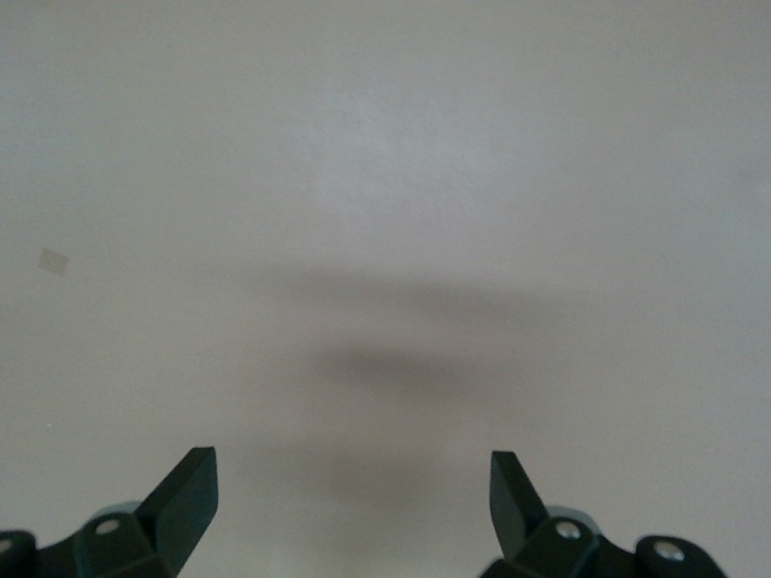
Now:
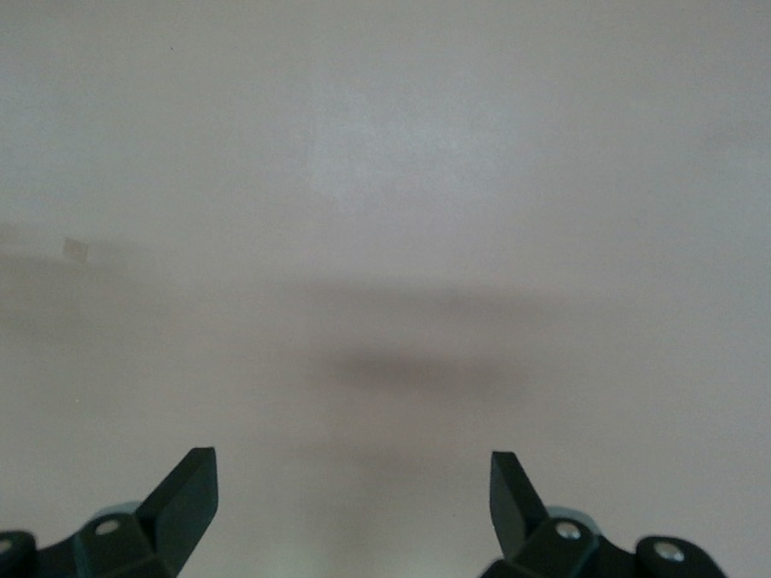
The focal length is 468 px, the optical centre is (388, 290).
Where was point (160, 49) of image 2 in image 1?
[156, 47]
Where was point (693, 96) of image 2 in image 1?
[728, 127]
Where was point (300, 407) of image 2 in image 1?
[294, 439]
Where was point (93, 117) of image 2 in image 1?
[78, 117]
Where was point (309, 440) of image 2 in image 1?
[302, 474]
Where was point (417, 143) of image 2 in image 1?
[433, 163]
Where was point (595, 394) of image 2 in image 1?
[609, 435]
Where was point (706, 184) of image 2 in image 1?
[736, 220]
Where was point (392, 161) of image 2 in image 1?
[405, 181]
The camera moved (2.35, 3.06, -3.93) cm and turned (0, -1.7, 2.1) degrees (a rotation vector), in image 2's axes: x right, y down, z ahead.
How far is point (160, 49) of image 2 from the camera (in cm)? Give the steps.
Same point in image 1: (156, 47)
Lens distortion: small
Without the rotation = (156, 47) rotated by (0, 1.7, -2.1) degrees = (164, 59)
Shift in y = 59 − 49 = 10 px
Pixels from centre = 59 − 290 = -231 px
Depth = (focal length × move down − pixels from centre × move ahead) / shift = (468 × 3.06 − (-231) × (-3.93)) / 10 = (1432.08 − 907.83) / 10 = 524.25 / 10 = 52.4 cm
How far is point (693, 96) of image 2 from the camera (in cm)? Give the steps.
Same point in image 1: (728, 127)
Lens distortion: small
Without the rotation = (728, 127) rotated by (0, 1.7, -2.1) degrees = (743, 110)
Shift in x = 743 − 693 = 50 px
Pixels from centre = 743 − 388 = 355 px
Depth = (focal length × move right − pixels from centre × move ahead) / shift = (468 × 2.35 − 355 × (-3.93)) / 50 = (1099.8 − (-1395.15)) / 50 = 2494.95 / 50 = 49.9 cm
